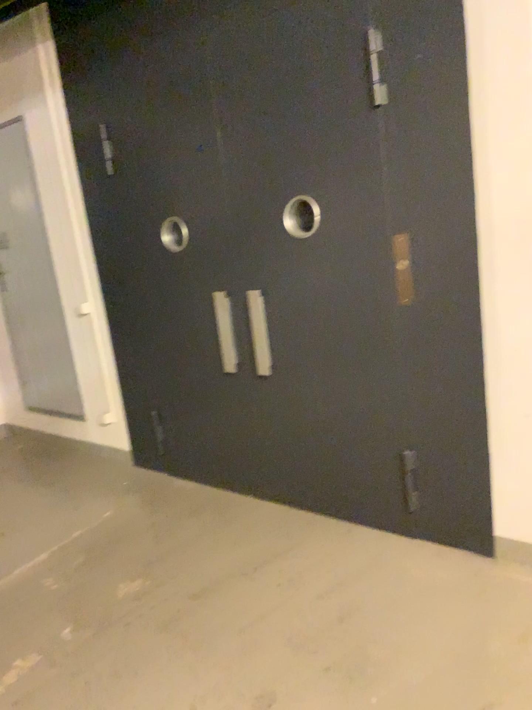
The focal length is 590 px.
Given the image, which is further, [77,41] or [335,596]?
[77,41]

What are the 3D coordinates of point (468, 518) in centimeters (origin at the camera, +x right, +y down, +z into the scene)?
(90, 76, 261)

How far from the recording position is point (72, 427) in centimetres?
472

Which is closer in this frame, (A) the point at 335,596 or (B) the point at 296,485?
(A) the point at 335,596

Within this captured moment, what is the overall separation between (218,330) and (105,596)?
4.81 feet

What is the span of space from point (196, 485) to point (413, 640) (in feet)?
6.05

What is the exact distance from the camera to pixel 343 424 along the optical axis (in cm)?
296

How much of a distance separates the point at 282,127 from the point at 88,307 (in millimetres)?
2047

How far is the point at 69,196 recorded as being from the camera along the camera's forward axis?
13.0 ft

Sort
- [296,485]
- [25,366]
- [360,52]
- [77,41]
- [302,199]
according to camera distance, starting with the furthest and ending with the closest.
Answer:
[25,366] → [77,41] → [296,485] → [302,199] → [360,52]

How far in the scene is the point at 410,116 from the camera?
2.35 metres

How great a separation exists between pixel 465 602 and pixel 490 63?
200 cm

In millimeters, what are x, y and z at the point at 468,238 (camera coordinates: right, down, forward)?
(797, -425, 2322)

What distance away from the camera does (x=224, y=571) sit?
2729 millimetres

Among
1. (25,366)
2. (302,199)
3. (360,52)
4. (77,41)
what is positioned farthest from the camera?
(25,366)

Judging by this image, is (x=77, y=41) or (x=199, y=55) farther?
(x=77, y=41)

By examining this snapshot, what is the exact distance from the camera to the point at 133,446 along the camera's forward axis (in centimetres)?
419

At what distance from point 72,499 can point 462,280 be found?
268 centimetres

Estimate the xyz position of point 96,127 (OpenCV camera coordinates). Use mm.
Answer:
(-1024, -1340, 3619)

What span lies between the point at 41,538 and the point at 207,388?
1227 mm

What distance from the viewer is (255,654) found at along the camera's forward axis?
216cm

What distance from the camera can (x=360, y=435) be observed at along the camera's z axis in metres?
2.91

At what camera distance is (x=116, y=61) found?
3367 millimetres
